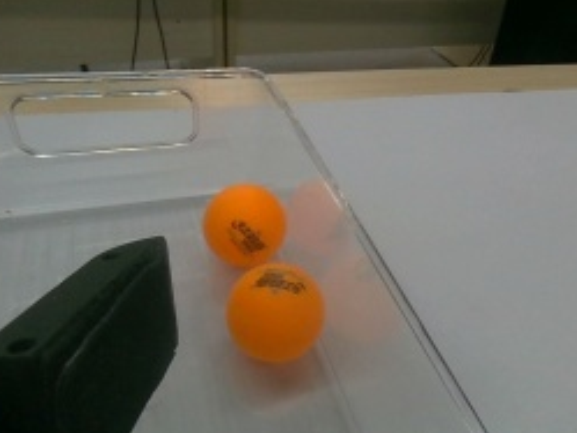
To get to the tray at pixel (22,172), must the orange ball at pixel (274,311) move right or left in the picture?
(A) right
(B) left
B
Which way does the orange ball need to move relative to the camera to reach the tray at pixel (22,172), farther or closer?
(A) closer
(B) farther
B
If the robot picked up the tray at pixel (22,172), which way would it have to carry it in the image to reach the orange ball, down or up?
(A) down
(B) up
A
Is the orange ball less broad than 2 cm?
(A) Yes
(B) No
B
